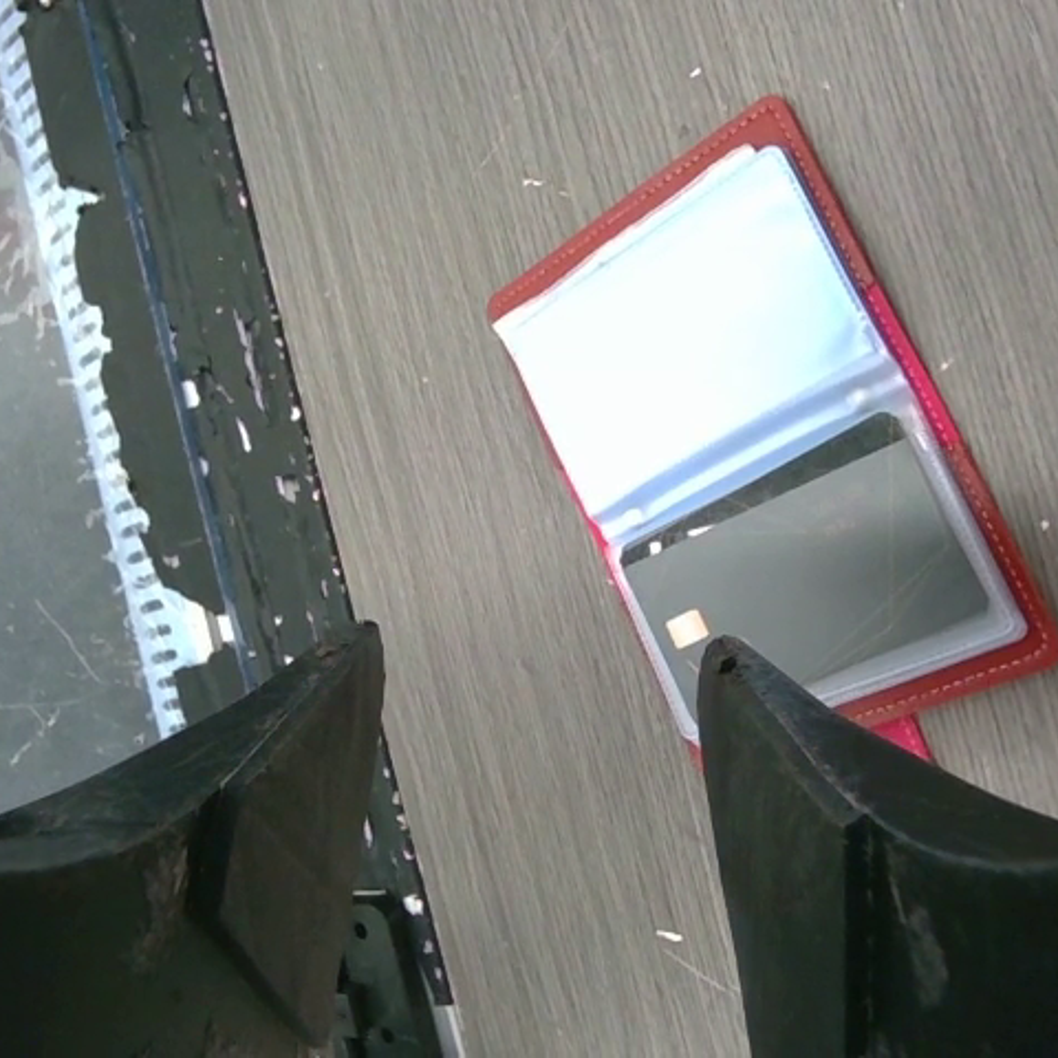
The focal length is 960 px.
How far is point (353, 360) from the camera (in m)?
0.332
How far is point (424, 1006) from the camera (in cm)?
34.9
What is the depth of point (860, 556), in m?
0.238
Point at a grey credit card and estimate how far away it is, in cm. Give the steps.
Location: (816, 567)
Endpoints: (662, 650), (941, 508)
Size in pixels = √((941 − 662)² + (650 − 508)²) = 313 px
True size ≈ 8.3 cm
Distance from the camera = focal length × true size / size in pixels = 960 × 8.3 / 313 = 25.5 cm
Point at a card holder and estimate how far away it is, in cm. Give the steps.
Location: (763, 461)
Endpoints: (631, 194), (889, 722)
Size in pixels = √((889 − 631)² + (722 − 194)²) = 588 px
True size ≈ 15.8 cm
Distance from the camera = focal length × true size / size in pixels = 960 × 15.8 / 588 = 25.8 cm
